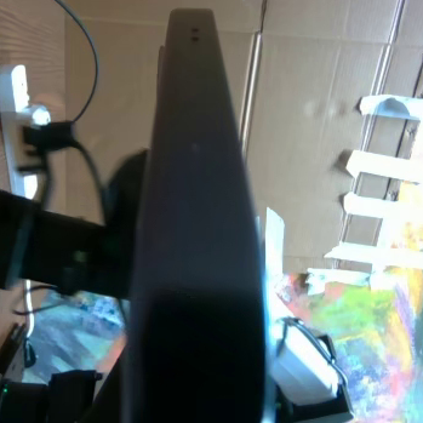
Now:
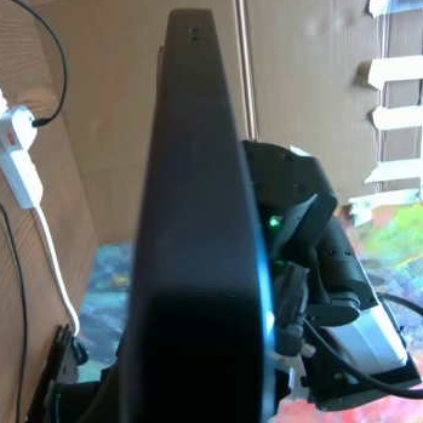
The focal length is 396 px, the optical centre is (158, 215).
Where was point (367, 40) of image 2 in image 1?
[353, 133]
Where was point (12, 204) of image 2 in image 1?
hidden
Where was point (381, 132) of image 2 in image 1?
[347, 215]
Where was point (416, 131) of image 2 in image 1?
[377, 222]
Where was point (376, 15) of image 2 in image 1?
[364, 113]
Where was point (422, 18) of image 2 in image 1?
[400, 127]
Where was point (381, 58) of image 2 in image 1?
[360, 151]
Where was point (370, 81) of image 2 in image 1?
[347, 168]
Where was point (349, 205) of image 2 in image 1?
[307, 274]
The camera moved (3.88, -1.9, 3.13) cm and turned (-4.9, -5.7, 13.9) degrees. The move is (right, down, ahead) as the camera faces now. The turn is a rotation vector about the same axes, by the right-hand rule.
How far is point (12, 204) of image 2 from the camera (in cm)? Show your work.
In image 1: hidden, so can't triangulate
Estimated depth ≈ 58.7 cm
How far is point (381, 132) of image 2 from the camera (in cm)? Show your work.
In image 1: (347, 215)
Lens distortion: small
Without the rotation = (347, 215) rotated by (4.9, 5.7, -13.9) degrees = (389, 127)
Disparity in x = 389 - 381 = 8 px, too small to triangulate
Estimated depth ≈ 97.2 cm
